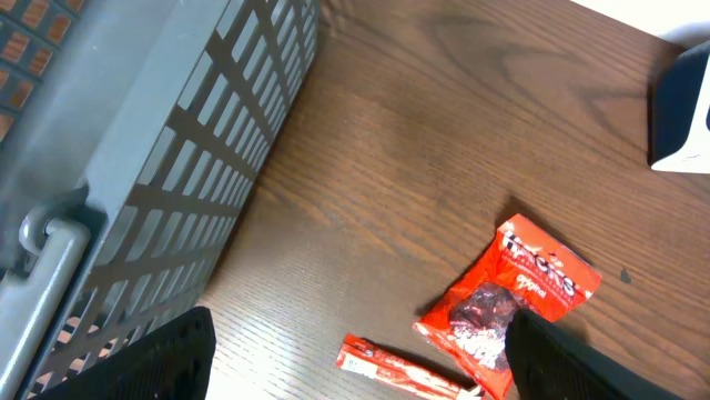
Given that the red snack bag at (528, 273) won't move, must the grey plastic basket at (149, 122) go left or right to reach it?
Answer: Right
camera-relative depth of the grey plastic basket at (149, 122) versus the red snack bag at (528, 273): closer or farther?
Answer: Closer
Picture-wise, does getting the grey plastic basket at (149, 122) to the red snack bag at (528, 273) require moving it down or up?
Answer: Down
